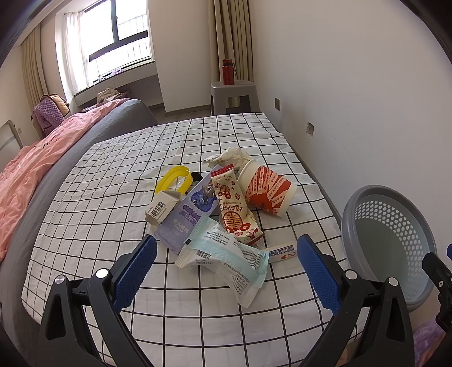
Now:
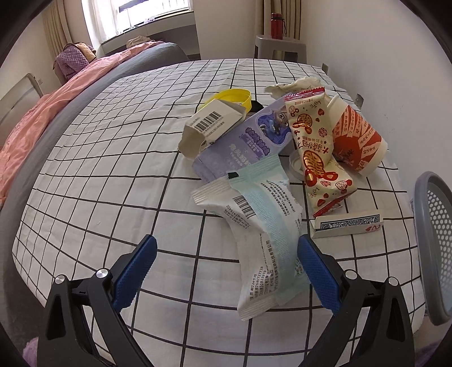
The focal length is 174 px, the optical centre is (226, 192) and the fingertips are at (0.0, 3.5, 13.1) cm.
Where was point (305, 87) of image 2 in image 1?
[228, 159]
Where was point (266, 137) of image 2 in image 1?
[197, 209]
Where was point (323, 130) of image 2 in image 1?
[237, 195]
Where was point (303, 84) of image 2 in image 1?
[226, 156]
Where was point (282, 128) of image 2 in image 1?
[210, 198]
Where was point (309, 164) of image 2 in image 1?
[227, 222]
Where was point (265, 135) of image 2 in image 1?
[197, 207]
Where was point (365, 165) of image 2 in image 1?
[278, 210]
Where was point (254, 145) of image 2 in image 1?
[189, 216]
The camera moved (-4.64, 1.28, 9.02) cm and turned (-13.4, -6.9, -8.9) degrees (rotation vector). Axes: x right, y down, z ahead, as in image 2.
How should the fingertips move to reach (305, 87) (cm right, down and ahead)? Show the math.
In image 1: (228, 159)
Lens distortion: too large to triangulate
Depth by eye ≈ 16.7 cm
Right of the camera ≈ 9.5 cm
Down from the camera ≈ -12.7 cm
Offset = (right, down, depth) - fingertips = (9.5, -12.7, 16.7) - (0.0, 3.5, 13.1) = (9.5, -16.2, 3.6) cm
Is that point where the fingertips would close? no
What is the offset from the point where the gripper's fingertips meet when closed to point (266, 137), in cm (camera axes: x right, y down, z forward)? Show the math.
In image 1: (197, 209)
Lens distortion: small
Without the rotation = (197, 209) rotated by (13.4, 6.9, 8.9) degrees = (219, 165)
Shift in x = 219 - 266 = -47 px
Pixels from centre = 219 - 226 = -7 px
Depth = (focal length * move right - pixels from centre * move ahead) / shift = (174 * (-4.64) - (-7) * 9.02) / (-47) = (-807.36 - (-63.14)) / (-47) = -744.22 / (-47) = 15.8 cm
Right of the camera ≈ 3.8 cm
Down from the camera ≈ -5.3 cm
Offset = (right, down, depth) - fingertips = (3.8, -5.3, 15.8) - (0.0, 3.5, 13.1) = (3.8, -8.8, 2.7) cm
Is that point where the fingertips would close? no
